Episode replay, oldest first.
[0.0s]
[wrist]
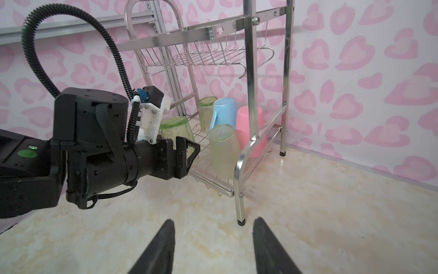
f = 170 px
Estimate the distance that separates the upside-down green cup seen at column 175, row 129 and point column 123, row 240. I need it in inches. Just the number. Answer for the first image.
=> 9.9
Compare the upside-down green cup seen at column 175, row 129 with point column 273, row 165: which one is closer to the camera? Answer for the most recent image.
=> upside-down green cup seen at column 175, row 129
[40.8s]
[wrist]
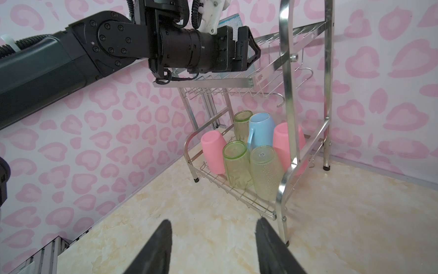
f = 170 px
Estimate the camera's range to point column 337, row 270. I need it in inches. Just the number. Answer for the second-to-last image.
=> 10.6
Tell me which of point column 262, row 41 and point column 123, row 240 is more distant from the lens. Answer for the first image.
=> point column 262, row 41
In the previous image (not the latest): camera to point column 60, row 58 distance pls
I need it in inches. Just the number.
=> 18.4
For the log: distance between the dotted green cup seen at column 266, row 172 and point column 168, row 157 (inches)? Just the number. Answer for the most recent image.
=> 20.9
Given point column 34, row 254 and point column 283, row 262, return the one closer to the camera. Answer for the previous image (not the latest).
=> point column 283, row 262
